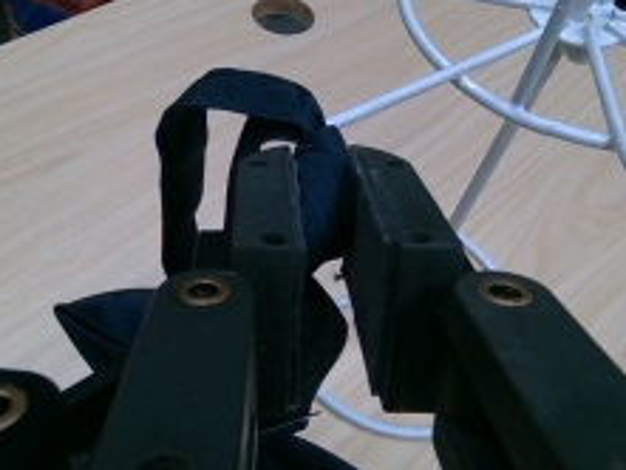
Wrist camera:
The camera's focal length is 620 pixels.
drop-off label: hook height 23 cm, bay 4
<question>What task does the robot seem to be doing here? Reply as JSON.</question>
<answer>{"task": "handling a looped dark fabric item with the gripper, possibly to hang it on or take it off the white stand"}</answer>
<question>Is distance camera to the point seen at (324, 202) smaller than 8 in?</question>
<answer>yes</answer>
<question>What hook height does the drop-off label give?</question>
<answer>23 cm</answer>
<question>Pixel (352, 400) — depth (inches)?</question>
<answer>12.2</answer>
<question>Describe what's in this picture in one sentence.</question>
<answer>A black two-fingered gripper is holding dark navy fabric with a loop strap over a light wood-grain surface, with a white wire rack or stand behind it.</answer>
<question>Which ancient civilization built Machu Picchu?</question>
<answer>Machu Picchu was built by the Inca in the 15th century.</answer>
